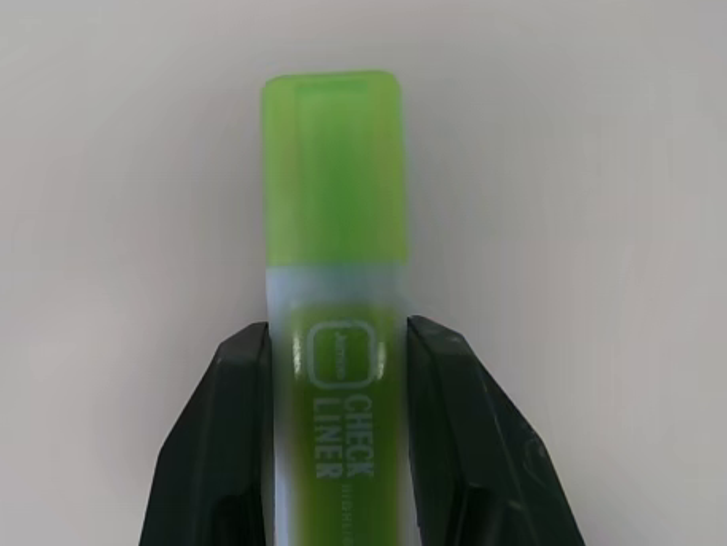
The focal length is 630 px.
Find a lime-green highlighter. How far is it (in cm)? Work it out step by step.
Pixel: (331, 126)
Opposite edges: (270, 336), (402, 331)
Size in pixels = √((402 - 270)² + (336 - 331)²) = 132 px
Real size ≈ 2.3 cm
Distance from the camera = focal length × real size / size in pixels = 630 × 2.3 / 132 = 11.0 cm
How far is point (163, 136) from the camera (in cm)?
14.9
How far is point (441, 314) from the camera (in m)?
0.137
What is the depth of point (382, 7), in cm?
14.2
